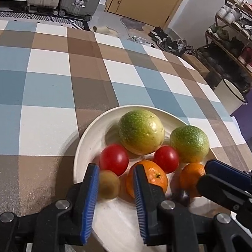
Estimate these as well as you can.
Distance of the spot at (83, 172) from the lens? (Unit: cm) 16.8 cm
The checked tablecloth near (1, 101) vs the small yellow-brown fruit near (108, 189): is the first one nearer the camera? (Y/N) N
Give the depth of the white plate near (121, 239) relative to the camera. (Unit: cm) 14.7 cm
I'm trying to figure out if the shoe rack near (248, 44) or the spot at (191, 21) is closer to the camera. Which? the shoe rack near (248, 44)
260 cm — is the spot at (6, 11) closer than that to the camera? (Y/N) Y
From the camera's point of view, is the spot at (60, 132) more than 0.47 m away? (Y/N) N
